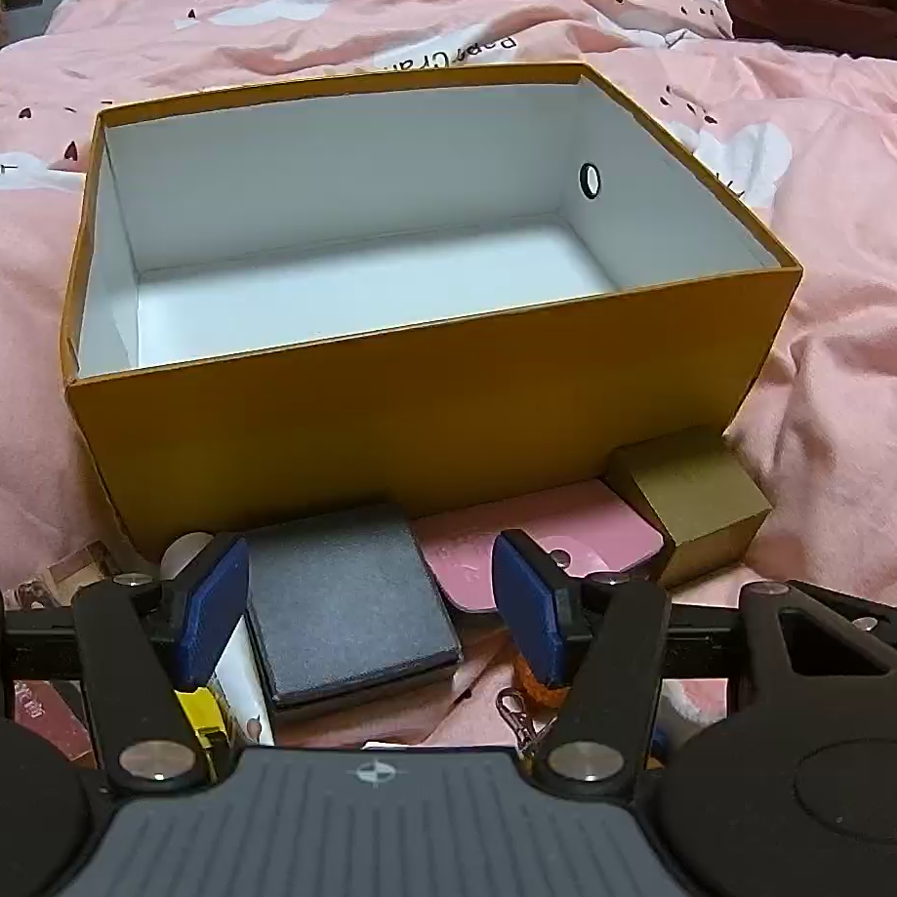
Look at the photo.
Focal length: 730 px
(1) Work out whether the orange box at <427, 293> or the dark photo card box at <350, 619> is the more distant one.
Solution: the orange box
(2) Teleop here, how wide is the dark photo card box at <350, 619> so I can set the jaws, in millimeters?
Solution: ~69mm
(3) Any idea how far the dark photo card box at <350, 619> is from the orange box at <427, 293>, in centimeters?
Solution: ~22.1cm
